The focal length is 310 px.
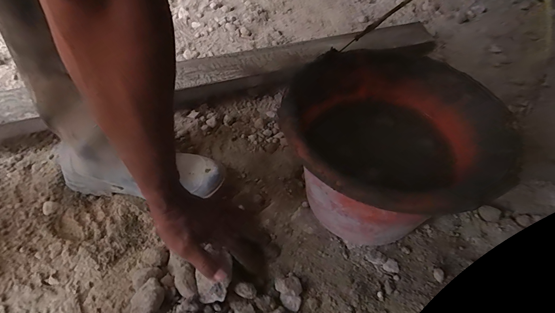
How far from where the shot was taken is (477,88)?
431mm

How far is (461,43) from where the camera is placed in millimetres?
845

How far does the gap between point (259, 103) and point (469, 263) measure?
47.5 centimetres

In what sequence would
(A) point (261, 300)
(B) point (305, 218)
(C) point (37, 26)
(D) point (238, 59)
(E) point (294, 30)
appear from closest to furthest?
(C) point (37, 26) → (A) point (261, 300) → (B) point (305, 218) → (D) point (238, 59) → (E) point (294, 30)

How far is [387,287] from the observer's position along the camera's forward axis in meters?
0.44

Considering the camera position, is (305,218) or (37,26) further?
(305,218)

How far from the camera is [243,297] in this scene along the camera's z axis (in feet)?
1.33

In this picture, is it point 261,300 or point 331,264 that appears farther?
point 331,264

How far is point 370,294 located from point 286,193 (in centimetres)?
19.6

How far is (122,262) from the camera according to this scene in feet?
1.45

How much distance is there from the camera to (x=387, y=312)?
0.43 meters

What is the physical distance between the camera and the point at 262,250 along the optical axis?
0.45 meters

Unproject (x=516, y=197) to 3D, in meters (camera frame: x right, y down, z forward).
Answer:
(0.418, 0.072, 0.547)

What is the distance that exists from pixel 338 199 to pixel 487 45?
27.79 inches

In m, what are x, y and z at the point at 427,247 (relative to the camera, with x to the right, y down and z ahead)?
(0.235, 0.143, 0.488)

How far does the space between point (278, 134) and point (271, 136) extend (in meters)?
0.01

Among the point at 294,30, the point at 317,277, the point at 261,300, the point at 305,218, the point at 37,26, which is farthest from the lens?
the point at 294,30

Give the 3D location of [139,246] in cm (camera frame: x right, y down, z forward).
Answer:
(-20.6, 13.3, 46.4)

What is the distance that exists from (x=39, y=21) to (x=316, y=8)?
757 mm

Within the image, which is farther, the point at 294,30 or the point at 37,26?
the point at 294,30

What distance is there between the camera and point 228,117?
2.076ft

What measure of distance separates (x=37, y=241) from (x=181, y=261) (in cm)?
22.2

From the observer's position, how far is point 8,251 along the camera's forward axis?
43.6cm
